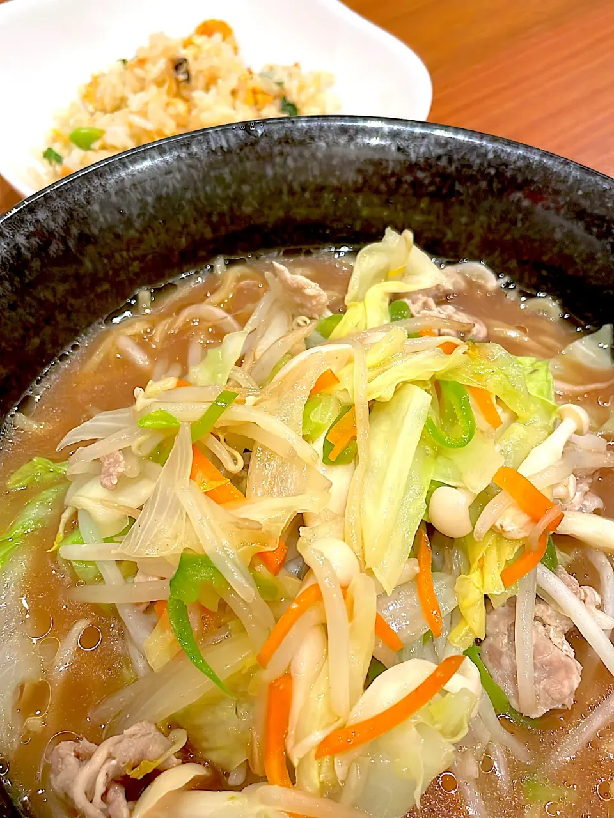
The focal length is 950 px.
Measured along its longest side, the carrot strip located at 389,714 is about 4.3 cm.
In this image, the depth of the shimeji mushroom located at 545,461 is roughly 27.0 cm.
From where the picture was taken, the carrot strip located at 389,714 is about 22.9 cm away.
